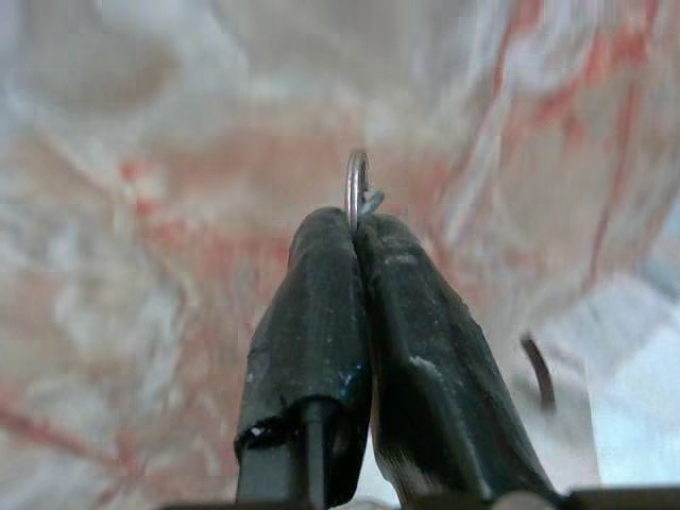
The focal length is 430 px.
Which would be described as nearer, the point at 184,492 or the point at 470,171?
the point at 470,171

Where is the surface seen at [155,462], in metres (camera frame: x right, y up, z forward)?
(-0.151, -0.179, 0.355)

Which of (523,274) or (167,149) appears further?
(523,274)

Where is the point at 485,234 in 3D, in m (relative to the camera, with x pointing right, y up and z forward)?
(0.130, 0.012, 0.377)

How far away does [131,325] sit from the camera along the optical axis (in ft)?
0.879

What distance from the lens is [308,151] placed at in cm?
25.5

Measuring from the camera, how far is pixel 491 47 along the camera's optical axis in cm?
26.9

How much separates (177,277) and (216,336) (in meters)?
0.061

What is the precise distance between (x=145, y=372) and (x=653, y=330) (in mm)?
948

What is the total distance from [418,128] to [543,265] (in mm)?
264

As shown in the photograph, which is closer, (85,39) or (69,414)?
(85,39)

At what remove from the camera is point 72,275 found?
9.22 inches

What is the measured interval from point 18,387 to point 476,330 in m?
0.298

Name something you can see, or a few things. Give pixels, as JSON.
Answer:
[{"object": "thin metal key ring", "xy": [357, 190]}]

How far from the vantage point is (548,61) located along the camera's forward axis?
29.6 centimetres

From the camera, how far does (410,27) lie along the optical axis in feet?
0.786

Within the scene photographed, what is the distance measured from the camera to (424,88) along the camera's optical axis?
0.871ft

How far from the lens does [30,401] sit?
0.267 m
